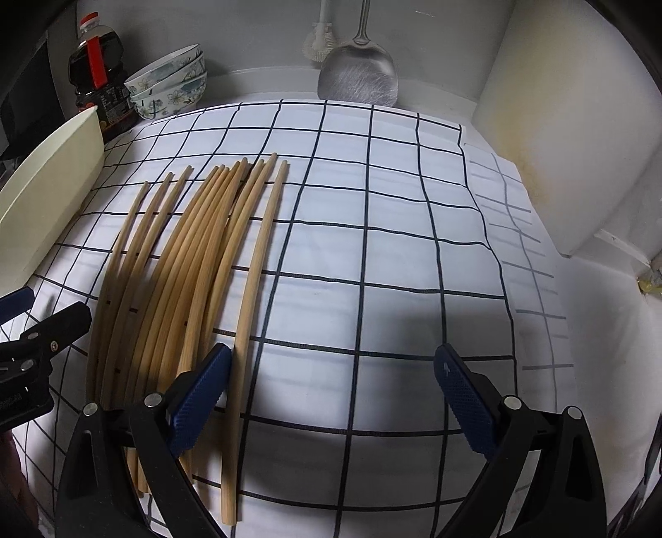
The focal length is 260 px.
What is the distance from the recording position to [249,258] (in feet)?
0.473

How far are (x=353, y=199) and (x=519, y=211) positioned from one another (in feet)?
0.552

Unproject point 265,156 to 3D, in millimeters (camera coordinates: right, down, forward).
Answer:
(-58, -109, 197)

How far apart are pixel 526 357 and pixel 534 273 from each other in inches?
2.99

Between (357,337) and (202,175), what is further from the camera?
(202,175)

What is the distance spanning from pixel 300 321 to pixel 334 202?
0.087 metres

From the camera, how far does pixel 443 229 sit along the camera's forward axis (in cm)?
16.2

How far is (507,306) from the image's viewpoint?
0.133 metres

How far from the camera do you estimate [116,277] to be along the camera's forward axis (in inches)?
5.07

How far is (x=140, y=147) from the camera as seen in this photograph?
202mm

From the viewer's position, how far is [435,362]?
0.109 metres

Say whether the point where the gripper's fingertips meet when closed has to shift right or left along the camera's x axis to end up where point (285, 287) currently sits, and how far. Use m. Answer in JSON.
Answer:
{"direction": "left", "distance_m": 0.026}

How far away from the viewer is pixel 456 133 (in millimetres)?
209

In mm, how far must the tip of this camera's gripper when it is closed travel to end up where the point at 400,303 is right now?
44

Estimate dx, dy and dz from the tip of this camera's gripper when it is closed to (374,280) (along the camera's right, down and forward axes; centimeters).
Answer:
(2.2, -3.7, 1.2)

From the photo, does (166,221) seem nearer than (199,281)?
No

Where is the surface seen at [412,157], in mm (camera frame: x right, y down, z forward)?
(74, -114, 206)

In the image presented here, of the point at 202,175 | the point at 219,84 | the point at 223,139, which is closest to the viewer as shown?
the point at 202,175

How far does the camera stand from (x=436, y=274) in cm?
14.4

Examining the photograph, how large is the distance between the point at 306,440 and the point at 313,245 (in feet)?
0.350

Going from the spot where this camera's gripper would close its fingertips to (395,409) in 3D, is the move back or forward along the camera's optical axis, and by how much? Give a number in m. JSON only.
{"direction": "back", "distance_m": 0.022}

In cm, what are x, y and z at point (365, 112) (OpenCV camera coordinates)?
(3.3, -16.9, 21.2)

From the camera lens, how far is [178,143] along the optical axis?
20.5cm

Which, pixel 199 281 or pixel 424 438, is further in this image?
pixel 199 281

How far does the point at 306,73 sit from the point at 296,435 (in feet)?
1.349

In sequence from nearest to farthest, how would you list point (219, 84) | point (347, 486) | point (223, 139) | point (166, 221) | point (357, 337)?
point (347, 486) → point (357, 337) → point (166, 221) → point (223, 139) → point (219, 84)
